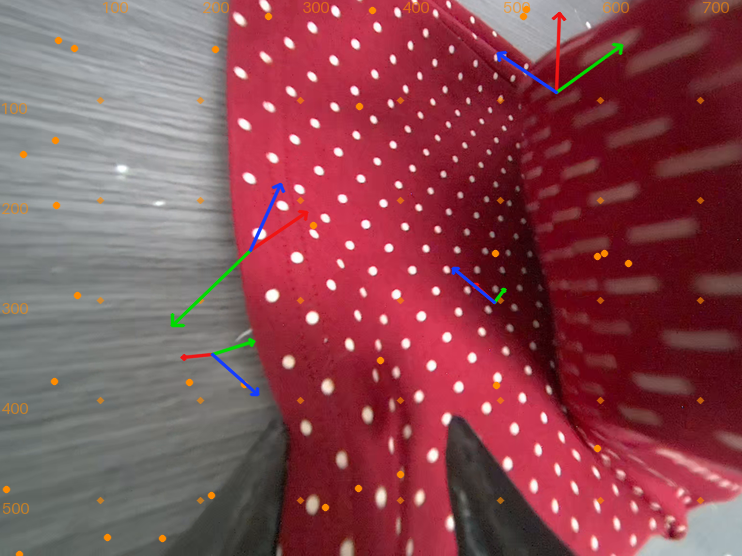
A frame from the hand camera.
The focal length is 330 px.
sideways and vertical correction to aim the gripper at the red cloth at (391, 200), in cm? Right 1.3 centimetres, up 4.6 centimetres.
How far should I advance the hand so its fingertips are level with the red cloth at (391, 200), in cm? Approx. 6.6 centimetres.
